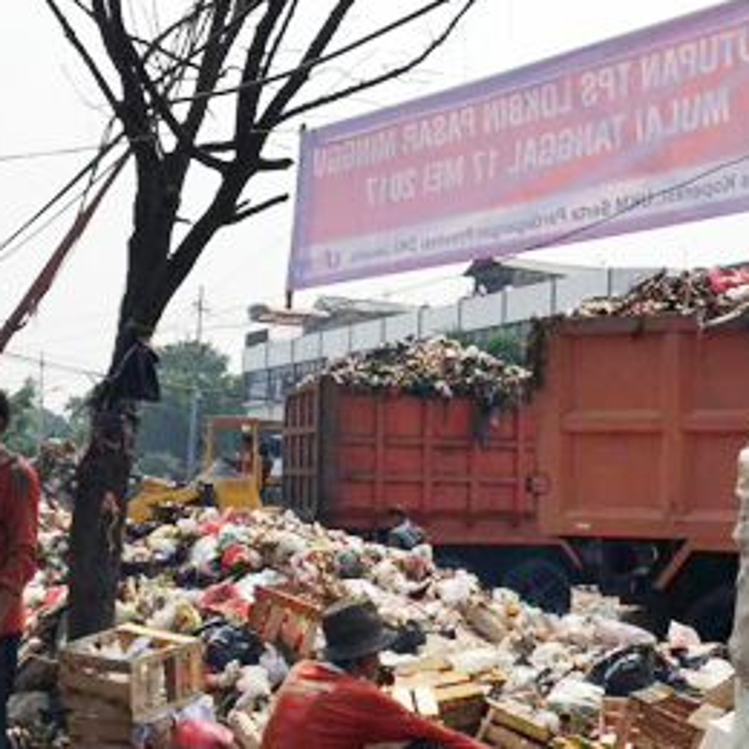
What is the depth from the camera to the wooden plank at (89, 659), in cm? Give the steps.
Edges: (58, 657), (129, 664)
Physical size across the line of sight: about 31.4 cm
Size in pixels = sqrt((129 - 58)^2 + (664 - 657)^2) = 71 px
Focal length: about 1550 px
Depth = focal length * physical size / size in pixels = 1550 * 31.4 / 71 = 685.5 cm
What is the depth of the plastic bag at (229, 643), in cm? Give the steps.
Edges: (203, 645), (262, 645)
Physical size across the line of sight: about 31.1 cm
Size in pixels = 262 - 203 = 59 px
Depth = focal length * physical size / size in pixels = 1550 * 31.1 / 59 = 817.0 cm
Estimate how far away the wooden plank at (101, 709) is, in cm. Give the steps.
Edges: (62, 706), (130, 712)
Physical size across the line of sight: about 29.7 cm
Size in pixels = sqrt((130 - 62)^2 + (712 - 706)^2) = 68 px
Depth = focal length * physical size / size in pixels = 1550 * 29.7 / 68 = 677.0 cm
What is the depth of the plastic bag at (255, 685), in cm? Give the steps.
Edges: (253, 665), (253, 709)
Physical size across the line of sight: about 21.3 cm
Size in pixels = 709 - 665 = 44 px
Depth = focal length * physical size / size in pixels = 1550 * 21.3 / 44 = 750.3 cm
